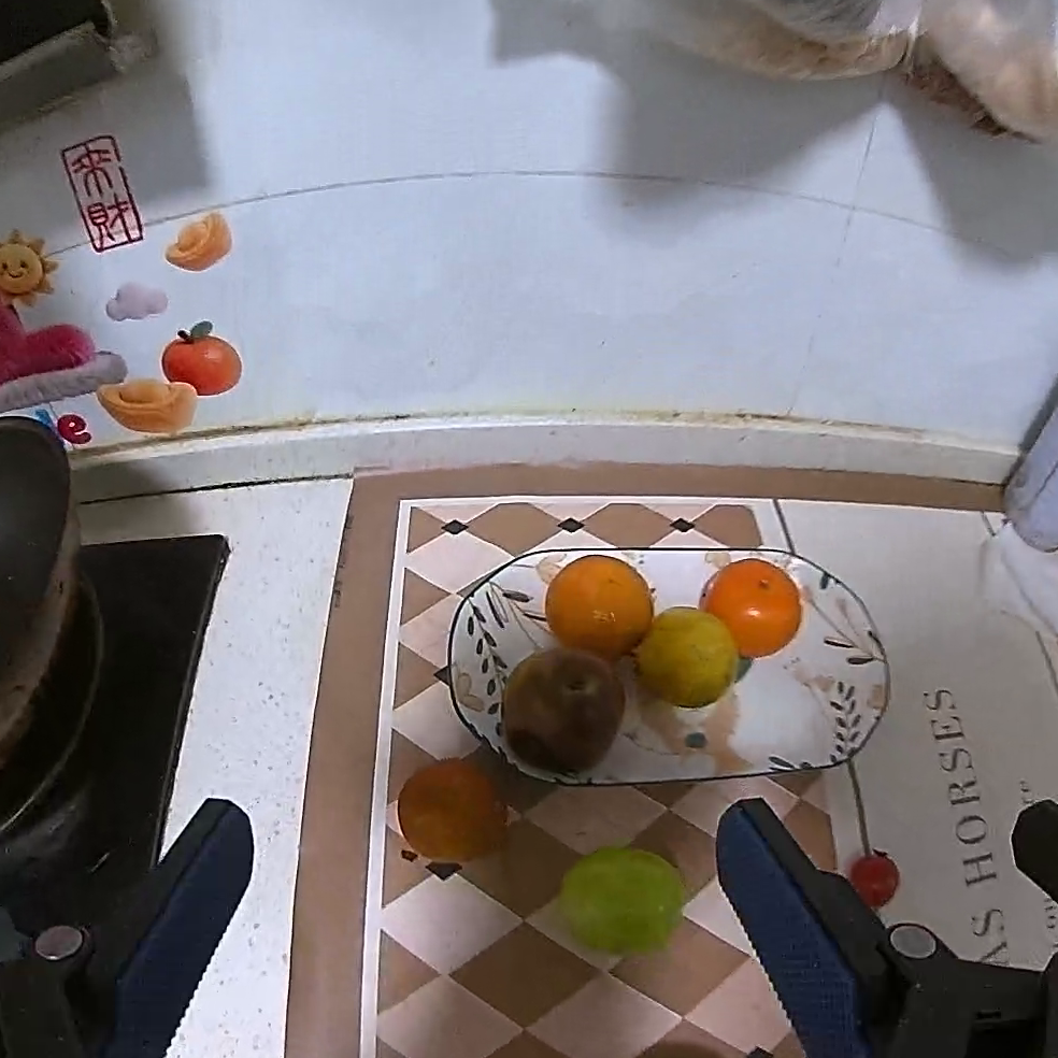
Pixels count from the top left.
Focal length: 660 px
Q1. When the plate at x=801, y=709 is dragged toward the photo's centre, which side of it trails, left or right?
A1. right

Q2. Which half of the photo would a careless crop have to discard to lose the part of the plate at x=801, y=709, left or right?
A2. right

